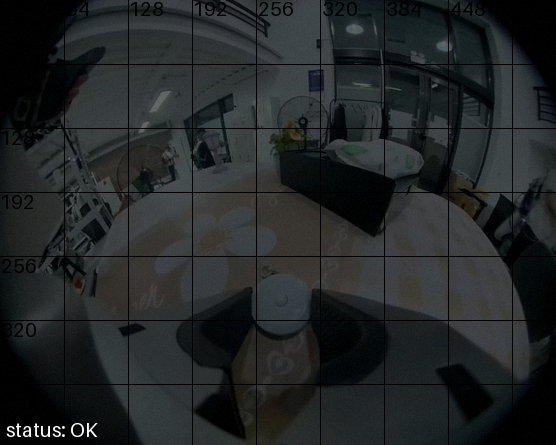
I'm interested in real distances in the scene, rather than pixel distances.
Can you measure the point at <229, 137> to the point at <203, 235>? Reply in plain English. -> Measured point to point, the point at <229, 137> and the point at <203, 235> are 3.72 m apart.
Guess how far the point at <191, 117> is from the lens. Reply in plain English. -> Seen from the camera, the point at <191, 117> lies at a depth of 3.69 m.
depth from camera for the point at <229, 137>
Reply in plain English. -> The distance from the camera to the point at <229, 137> is 2.89 m.
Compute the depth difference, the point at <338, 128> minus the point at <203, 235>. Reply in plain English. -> The offset in depth of the point at <338, 128> relative to the point at <203, 235> is 1.91 m.
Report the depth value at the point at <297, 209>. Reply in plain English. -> The point at <297, 209> has a depth from the camera of 0.24 m.
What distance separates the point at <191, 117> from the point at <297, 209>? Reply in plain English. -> The distance from the point at <191, 117> to the point at <297, 209> is 6.46 m.
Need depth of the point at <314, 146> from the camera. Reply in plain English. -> The point at <314, 146> sits 2.47 m from the camera.
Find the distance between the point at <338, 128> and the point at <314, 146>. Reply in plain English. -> A string stretched from the point at <338, 128> to the point at <314, 146> would measure 0.61 m.
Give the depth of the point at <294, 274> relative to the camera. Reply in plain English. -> Relative to the camera, the point at <294, 274> sits at a depth of 0.14 m.
